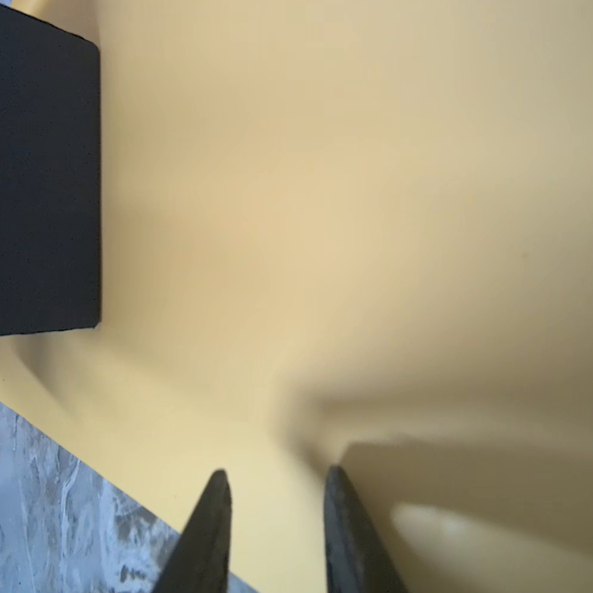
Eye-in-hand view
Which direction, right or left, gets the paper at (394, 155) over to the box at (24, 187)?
left
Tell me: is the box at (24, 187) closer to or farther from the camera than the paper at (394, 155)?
farther
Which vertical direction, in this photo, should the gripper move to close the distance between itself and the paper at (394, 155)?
up
